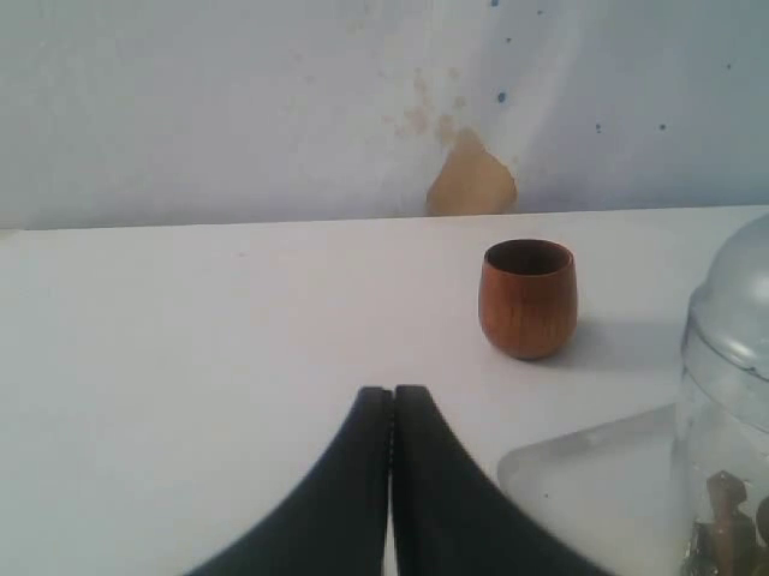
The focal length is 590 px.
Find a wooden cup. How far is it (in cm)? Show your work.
Pixel: (526, 297)
Opposite edges: (528, 239), (528, 359)
Apparent size = 359 - 239 = 120 px
True size: about 9.2 cm
Distance = focal length * true size / apparent size = 590 * 9.2 / 120 = 45.2 cm
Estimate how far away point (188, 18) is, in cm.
60.5
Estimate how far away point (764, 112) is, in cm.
64.3
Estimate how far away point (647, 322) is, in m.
0.47
